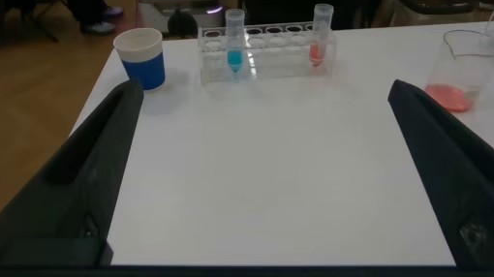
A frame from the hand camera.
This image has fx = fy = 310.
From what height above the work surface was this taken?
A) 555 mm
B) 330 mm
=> B
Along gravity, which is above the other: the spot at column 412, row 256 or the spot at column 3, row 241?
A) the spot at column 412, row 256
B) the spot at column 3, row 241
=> B
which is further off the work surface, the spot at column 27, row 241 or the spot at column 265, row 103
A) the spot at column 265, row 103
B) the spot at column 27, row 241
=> B
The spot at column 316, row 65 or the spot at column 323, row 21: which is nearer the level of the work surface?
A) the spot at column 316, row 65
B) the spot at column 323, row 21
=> A
